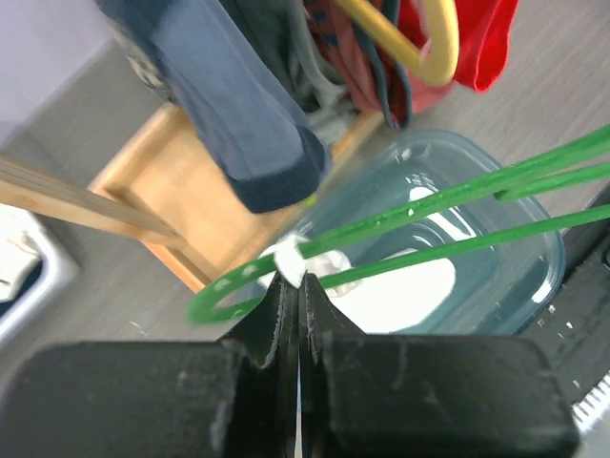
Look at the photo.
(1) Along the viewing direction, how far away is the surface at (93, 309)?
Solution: 53.2 cm
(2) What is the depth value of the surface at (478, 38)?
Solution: 34.0 cm
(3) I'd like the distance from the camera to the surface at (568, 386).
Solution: 46.3 cm
